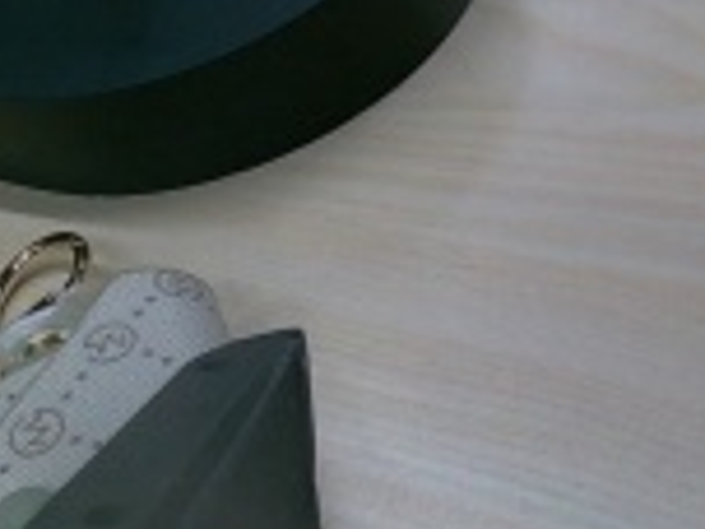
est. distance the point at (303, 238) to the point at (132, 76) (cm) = 8
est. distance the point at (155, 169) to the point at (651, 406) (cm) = 12
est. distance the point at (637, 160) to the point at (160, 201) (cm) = 11
